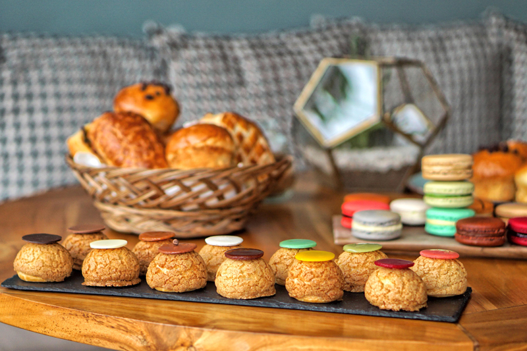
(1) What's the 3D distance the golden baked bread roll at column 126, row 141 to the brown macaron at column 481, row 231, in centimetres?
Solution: 35.2 centimetres
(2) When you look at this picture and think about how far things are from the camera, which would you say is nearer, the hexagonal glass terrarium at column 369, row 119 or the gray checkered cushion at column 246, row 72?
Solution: The hexagonal glass terrarium
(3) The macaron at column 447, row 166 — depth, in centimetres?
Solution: 72.0 centimetres
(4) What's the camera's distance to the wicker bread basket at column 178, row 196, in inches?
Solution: 28.8 inches
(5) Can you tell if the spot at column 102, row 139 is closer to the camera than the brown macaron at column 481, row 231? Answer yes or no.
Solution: No
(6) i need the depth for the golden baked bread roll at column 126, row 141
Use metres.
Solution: 0.776 metres
